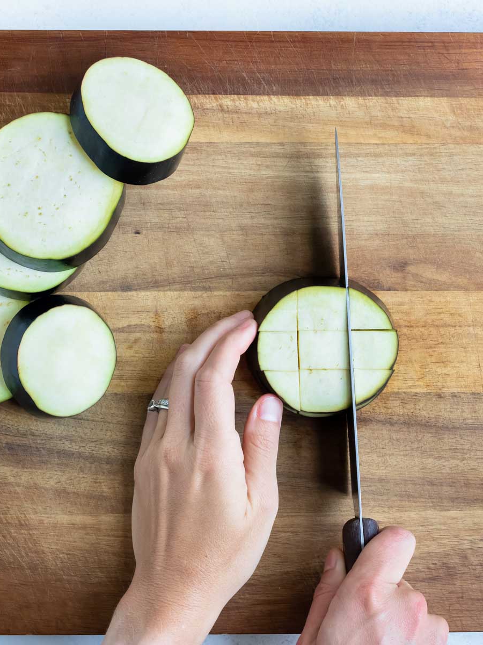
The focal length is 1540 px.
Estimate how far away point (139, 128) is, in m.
0.755
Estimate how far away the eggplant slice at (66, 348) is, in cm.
76.8
